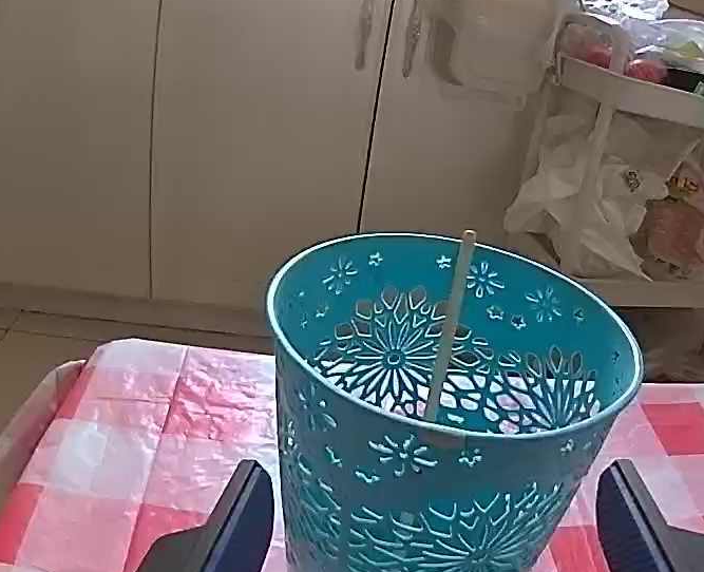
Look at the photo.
(1) I want to know how far the teal openwork basket near [451, 466] is from the camera. (in m) No need to be exact.
Solution: 0.17
(2) What's the distance from my viewpoint to the point at [663, 191]? (in m) No need to be exact.
Solution: 0.81
(3) Could you estimate how far the point at [314, 112] is from the camera? (in m) No need to be exact.
Solution: 1.04
(4) Work out whether the point at [487, 124] or the point at [604, 209] is the more distant one.
Solution: point at [487, 124]
(5) Estimate the distance between the camera and the point at [662, 245]. (in m) No need to be exact.
Solution: 0.97
(6) Work out how far the point at [461, 65] is from the camera's viewpoint. (in m) No need to be exact.
Solution: 0.89
(7) Report the depth value at the point at [108, 399]. (in m) No need to be exact.
Solution: 0.39
